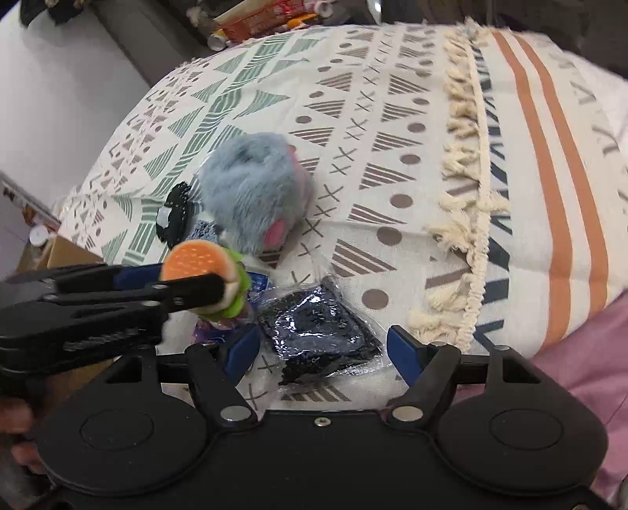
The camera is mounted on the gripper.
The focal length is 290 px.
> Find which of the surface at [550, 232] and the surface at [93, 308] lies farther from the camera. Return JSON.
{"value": "surface at [550, 232]"}
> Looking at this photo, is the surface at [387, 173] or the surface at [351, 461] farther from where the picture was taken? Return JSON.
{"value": "surface at [387, 173]"}
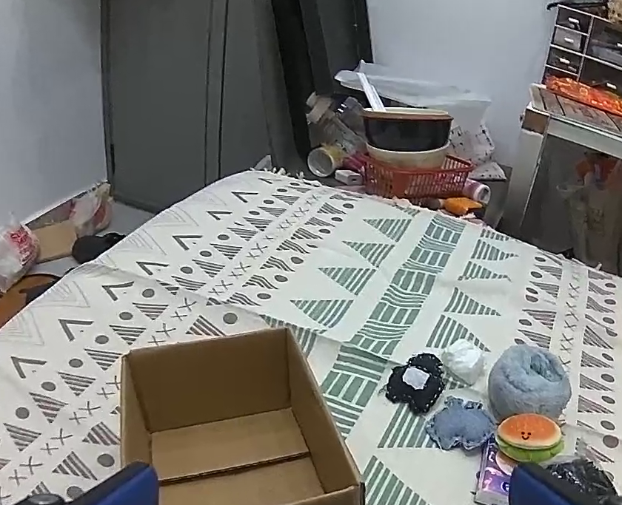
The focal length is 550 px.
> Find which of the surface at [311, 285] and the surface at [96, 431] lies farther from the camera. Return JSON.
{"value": "surface at [311, 285]"}
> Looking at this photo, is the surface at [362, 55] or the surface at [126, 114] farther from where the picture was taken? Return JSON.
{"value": "surface at [126, 114]"}
